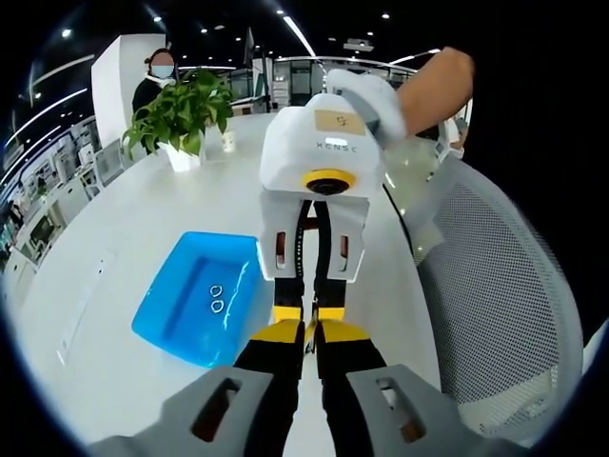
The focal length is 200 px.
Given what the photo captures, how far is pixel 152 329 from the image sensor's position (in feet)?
0.542

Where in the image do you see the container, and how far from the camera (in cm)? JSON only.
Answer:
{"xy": [182, 329], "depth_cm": 19.2}

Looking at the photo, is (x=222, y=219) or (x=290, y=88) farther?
(x=290, y=88)

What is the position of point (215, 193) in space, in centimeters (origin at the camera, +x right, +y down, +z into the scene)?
(-22.3, -8.6, 44.4)

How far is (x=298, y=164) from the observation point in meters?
0.091

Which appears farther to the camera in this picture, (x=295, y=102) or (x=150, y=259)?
(x=295, y=102)

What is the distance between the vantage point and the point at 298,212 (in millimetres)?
149

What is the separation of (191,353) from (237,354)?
56mm

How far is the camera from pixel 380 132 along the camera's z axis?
10.3 cm

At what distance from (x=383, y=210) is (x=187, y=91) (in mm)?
637

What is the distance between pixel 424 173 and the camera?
2433 mm

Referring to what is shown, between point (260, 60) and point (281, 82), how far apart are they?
14.204 ft

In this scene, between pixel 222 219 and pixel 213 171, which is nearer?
pixel 222 219

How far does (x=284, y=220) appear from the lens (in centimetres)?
14.8

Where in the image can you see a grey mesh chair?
(495, 287)

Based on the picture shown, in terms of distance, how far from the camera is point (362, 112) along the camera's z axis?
0.311 feet

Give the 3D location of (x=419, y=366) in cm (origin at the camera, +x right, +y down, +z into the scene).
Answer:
(12.5, 15.4, 16.2)

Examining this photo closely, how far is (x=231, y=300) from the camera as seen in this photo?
0.234 metres

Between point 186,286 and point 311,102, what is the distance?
0.274 m
